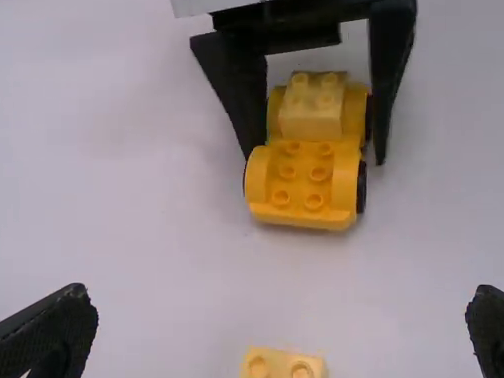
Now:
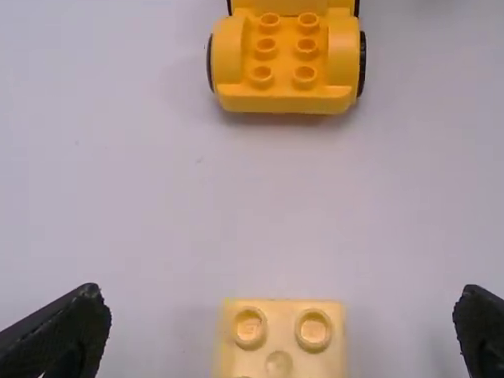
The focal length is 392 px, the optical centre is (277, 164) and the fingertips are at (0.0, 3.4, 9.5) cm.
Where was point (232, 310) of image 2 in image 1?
[248, 356]
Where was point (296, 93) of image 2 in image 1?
[307, 215]
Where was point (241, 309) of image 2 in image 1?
[253, 356]
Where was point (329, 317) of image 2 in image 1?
[310, 367]
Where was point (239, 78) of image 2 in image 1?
[264, 200]
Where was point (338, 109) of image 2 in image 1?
[341, 227]
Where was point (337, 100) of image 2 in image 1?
[338, 222]
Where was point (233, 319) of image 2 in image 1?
[248, 362]
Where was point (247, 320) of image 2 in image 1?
[257, 364]
